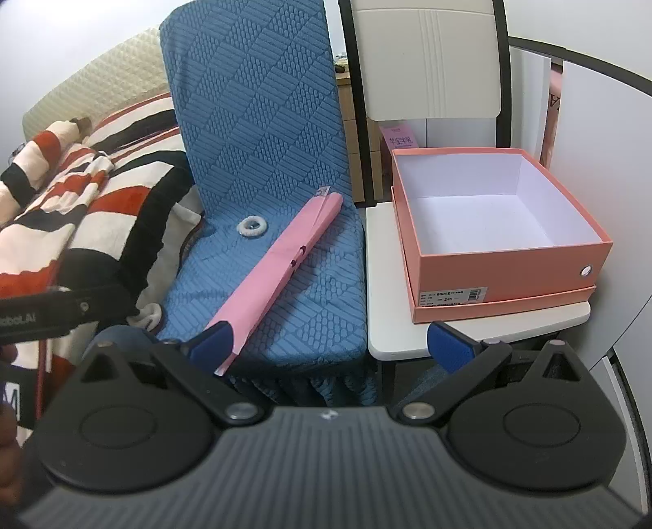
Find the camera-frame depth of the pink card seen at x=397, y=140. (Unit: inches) 52 inches
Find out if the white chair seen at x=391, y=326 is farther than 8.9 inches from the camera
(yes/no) Yes
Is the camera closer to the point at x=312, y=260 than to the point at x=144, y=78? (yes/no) Yes
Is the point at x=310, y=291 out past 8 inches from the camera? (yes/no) Yes
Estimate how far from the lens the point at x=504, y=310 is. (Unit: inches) 14 inches
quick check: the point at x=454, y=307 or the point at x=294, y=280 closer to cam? The point at x=454, y=307
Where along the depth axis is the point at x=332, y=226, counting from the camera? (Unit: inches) 23 inches
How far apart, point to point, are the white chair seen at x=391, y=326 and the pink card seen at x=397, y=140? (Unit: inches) 44 inches
